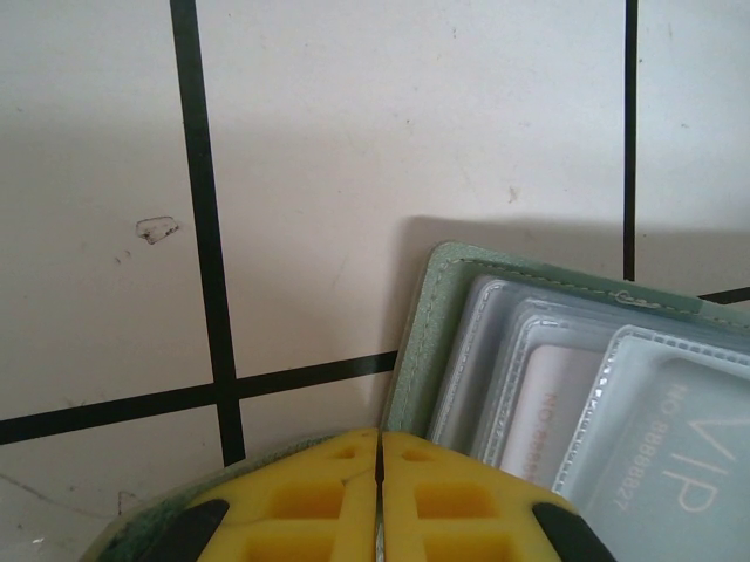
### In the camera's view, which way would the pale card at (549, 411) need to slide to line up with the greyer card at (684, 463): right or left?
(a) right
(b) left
a

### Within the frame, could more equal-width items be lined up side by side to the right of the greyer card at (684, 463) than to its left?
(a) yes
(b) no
b

